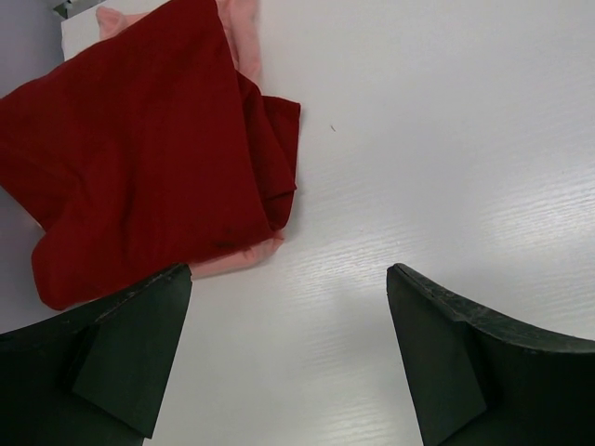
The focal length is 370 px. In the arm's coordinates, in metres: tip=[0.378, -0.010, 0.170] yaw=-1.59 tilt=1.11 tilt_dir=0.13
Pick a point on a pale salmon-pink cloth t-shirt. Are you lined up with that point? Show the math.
Pale salmon-pink cloth t-shirt: pixel (236, 13)
Spot straight below the gripper: (349, 284)
Error right in the picture ≈ -0.090 m
Error up in the picture ≈ 0.248 m
Picture right, in the arm's axes = (cos(yaw), sin(yaw)) = (cos(-1.59), sin(-1.59)) = (-0.019, -1.000)
Picture up, in the arm's axes = (-sin(yaw), cos(yaw)) = (1.000, -0.019)
Move = error right × picture right + error up × picture up = -0.090 × (-0.019, -1.000) + 0.248 × (1.000, -0.019) = (0.250, 0.085) m
Target = tip + move = (0.378, -0.010) + (0.250, 0.085) = (0.628, 0.075) m
Distance to move = √(0.250² + 0.085²) = 0.264 m
Lined up (within 0.02 m)? 0.264 ≥ 0.02, so no
